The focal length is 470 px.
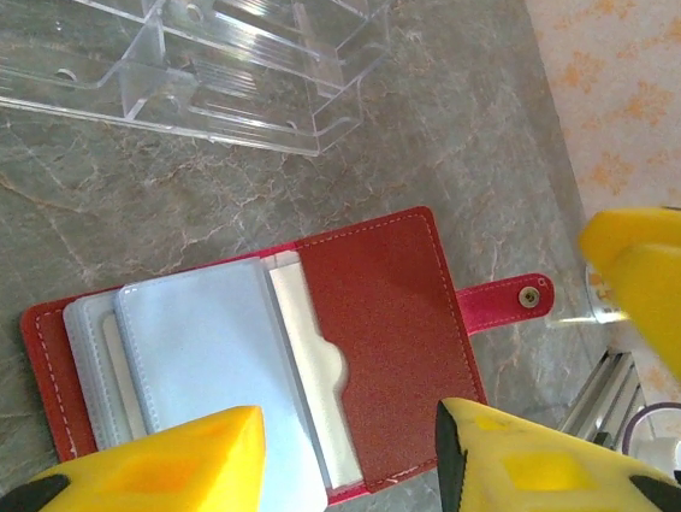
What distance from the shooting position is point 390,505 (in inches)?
8.93

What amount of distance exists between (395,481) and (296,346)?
67 mm

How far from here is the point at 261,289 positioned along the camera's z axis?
17.7 centimetres

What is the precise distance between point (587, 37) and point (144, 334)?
69.5 cm

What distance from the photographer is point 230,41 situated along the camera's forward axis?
20.9cm

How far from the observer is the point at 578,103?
2.104 ft

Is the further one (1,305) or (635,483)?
(1,305)

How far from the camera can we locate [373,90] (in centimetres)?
29.1

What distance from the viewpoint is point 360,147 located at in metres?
0.27

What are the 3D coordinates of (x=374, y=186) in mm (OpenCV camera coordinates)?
(20, -40, 270)

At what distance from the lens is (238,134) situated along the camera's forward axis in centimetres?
20.0

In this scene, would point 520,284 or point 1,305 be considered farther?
point 520,284

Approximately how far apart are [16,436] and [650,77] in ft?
2.35

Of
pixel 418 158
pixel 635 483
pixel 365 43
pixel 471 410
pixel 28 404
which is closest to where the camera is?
pixel 635 483

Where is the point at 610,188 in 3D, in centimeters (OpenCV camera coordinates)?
(36.6, -9.1, 63.1)

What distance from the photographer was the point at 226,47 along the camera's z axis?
0.679 ft

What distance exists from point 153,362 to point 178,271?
0.126 feet

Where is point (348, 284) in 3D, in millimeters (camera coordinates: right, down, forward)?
(3, 11, 188)

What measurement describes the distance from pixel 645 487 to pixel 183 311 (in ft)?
0.42

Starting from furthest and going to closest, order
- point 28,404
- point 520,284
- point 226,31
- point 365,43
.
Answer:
point 365,43 → point 226,31 → point 520,284 → point 28,404

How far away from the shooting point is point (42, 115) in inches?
5.75

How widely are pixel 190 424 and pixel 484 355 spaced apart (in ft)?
0.91

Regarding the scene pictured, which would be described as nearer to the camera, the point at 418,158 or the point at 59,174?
the point at 59,174
